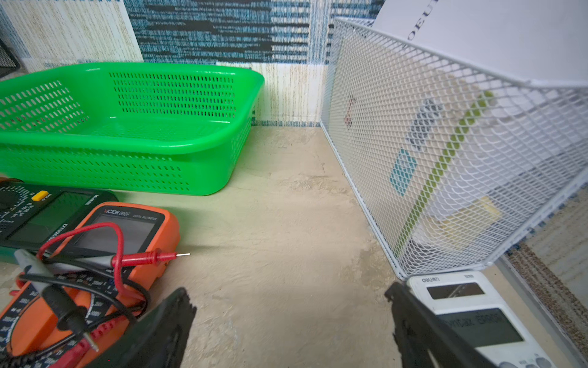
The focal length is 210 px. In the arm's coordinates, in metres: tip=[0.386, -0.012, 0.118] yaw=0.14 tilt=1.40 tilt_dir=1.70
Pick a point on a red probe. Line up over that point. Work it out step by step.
Red probe: at (143, 256)
Spot straight below the gripper: below the picture
Gap right in the picture ≈ -0.116 m
Gap up in the picture ≈ 0.052 m
Picture right, in the arm's axes = (cos(yaw), sin(yaw)) = (cos(0.14), sin(0.14)) = (0.990, 0.140)
Picture up, in the arm's axes = (-sin(yaw), cos(yaw)) = (-0.140, 0.990)
Move = gap right · picture right + gap up · picture up = -0.116 · (0.990, 0.140) + 0.052 · (-0.140, 0.990) = (-0.122, 0.035) m
Goal = tip + move = (0.386, -0.012) + (-0.122, 0.035) = (0.264, 0.023) m
Length of the move = √((-0.122)² + 0.035²) = 0.127 m
Lined up already (within 0.02 m)? 0.127 ≥ 0.02, so no
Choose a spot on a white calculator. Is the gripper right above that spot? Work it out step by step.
White calculator: at (461, 306)
Spot straight below the gripper: below the picture
Gap right in the picture ≈ 0.148 m
Gap up in the picture ≈ 0.038 m
Picture right, in the arm's axes = (cos(yaw), sin(yaw)) = (cos(0.14), sin(0.14)) = (0.990, 0.140)
Picture up, in the arm's axes = (-sin(yaw), cos(yaw)) = (-0.140, 0.990)
Move = gap right · picture right + gap up · picture up = 0.148 · (0.990, 0.140) + 0.038 · (-0.140, 0.990) = (0.141, 0.058) m
Goal = tip + move = (0.386, -0.012) + (0.141, 0.058) = (0.527, 0.046) m
Length of the move = √(0.141² + 0.058²) = 0.152 m
Lined up (within 0.02 m)? 0.152 ≥ 0.02, so no
